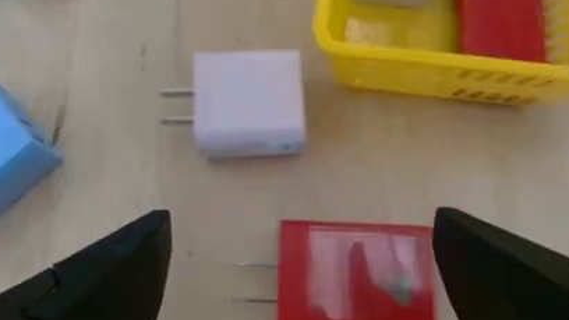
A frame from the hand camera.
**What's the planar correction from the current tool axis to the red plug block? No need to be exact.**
You'd go 2 cm right and 4 cm down.

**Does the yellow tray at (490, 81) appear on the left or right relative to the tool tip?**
Easy: right.

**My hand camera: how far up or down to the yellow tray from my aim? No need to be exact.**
2 cm up.

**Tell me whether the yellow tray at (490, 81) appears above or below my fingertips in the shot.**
The yellow tray at (490, 81) appears above the fingertips in the shot.

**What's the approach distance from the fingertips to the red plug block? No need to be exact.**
About 3 cm along the axis.

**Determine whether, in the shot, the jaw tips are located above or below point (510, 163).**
The jaw tips appear below point (510, 163) in the shot.

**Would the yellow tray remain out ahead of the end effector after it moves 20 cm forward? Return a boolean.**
false

